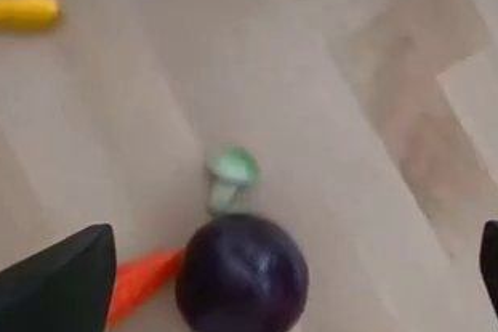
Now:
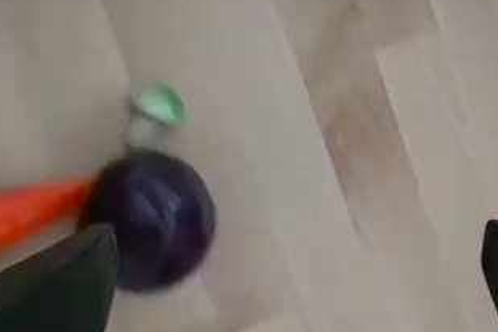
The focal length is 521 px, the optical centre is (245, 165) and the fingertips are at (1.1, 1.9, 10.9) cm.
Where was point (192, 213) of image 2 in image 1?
[283, 266]
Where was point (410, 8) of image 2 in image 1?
[466, 29]
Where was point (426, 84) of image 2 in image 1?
[496, 99]
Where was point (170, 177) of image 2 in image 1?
[256, 235]
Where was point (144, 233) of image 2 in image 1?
[241, 294]
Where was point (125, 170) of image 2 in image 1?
[213, 236]
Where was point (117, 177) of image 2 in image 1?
[207, 243]
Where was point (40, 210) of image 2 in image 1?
[141, 286]
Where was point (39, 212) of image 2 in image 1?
[140, 288]
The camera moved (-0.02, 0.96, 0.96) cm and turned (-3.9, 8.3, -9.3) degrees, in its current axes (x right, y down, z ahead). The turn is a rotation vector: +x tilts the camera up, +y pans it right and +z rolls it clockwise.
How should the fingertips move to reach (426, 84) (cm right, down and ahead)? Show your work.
Same point in image 1: (496, 99)
Lens distortion: small
Without the rotation = (496, 99) rotated by (3.9, -8.3, 9.3) degrees = (420, 101)
Parallax in y = 101 - 84 = 17 px
Pixels from centre = 101 - 165 = -64 px
Depth = (focal length × move down - pixels from centre × move ahead) / parallax = (521 × 0.96 - (-64) × 0.96) / 17 = (500.16 - (-61.44)) / 17 = 561.6 / 17 = 33.0 cm
Right of the camera = (x - centre x) × depth / focal length = (426 - 245) × 33.0 / 521 = 11.5 cm
Down from the camera = (y - centre y) × depth / focal length = (84 - 165) × 33.0 / 521 = -5.1 cm
From the fingertips = (right, down, depth) - fingertips = (11.5, -5.1, 33.0) - (1.1, 1.9, 10.9) = (10.4, -7.0, 22.1) cm
Would closing now pinch that exact spot? no
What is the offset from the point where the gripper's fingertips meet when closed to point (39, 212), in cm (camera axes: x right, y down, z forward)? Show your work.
Same point in image 1: (140, 288)
Lens distortion: small
Without the rotation = (140, 288) rotated by (3.9, -8.3, 9.3) degrees = (44, 230)
Parallax in y = 230 - 212 = 18 px
Pixels from centre = 230 - 165 = 65 px
Depth = (focal length × move down - pixels from centre × move ahead) / parallax = (521 × 0.96 - 65 × 0.96) / 18 = (500.16 - 62.4) / 18 = 437.76 / 18 = 24.3 cm
Right of the camera = (x - centre x) × depth / focal length = (39 - 245) × 24.3 / 521 = -9.6 cm
Down from the camera = (y - centre y) × depth / focal length = (212 - 165) × 24.3 / 521 = 2.2 cm
From the fingertips = (right, down, depth) - fingertips = (-9.6, 2.2, 24.3) - (1.1, 1.9, 10.9) = (-10.7, 0.3, 13.4) cm
Would closing now pinch that exact spot? no
